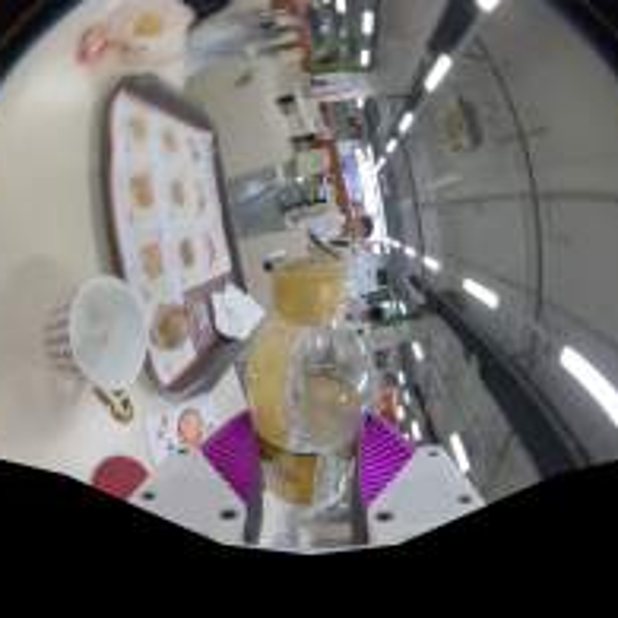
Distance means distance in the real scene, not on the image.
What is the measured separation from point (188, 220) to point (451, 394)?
701.0 cm

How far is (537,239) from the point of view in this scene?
263.7 centimetres

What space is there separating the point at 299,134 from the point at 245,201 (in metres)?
1.088

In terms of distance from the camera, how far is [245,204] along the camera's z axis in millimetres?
2631

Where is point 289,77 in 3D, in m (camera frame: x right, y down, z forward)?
(-0.161, -1.861, 1.631)

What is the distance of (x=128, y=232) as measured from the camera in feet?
0.775

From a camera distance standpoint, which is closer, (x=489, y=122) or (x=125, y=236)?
(x=125, y=236)

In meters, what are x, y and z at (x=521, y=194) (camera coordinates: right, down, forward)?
(2.944, -1.564, 2.707)

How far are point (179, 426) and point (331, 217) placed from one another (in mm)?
2318

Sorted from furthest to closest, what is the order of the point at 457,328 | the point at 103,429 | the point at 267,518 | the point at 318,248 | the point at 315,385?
the point at 457,328
the point at 318,248
the point at 267,518
the point at 103,429
the point at 315,385

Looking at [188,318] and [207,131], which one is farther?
[207,131]

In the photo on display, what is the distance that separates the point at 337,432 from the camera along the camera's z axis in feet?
0.331

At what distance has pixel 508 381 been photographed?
3.224 m

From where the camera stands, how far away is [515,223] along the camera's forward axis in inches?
121.03

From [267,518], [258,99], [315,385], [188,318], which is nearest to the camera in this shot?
[315,385]

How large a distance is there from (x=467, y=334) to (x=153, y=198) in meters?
5.436

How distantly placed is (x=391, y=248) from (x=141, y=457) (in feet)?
25.416

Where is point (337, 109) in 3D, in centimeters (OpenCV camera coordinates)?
(73.5, -523.8, 585.3)

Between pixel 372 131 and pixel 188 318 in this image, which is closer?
pixel 188 318

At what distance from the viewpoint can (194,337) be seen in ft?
1.147

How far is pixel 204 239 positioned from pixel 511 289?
4527mm

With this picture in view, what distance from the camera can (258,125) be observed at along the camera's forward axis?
54.8 cm

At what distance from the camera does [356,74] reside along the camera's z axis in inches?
180.94
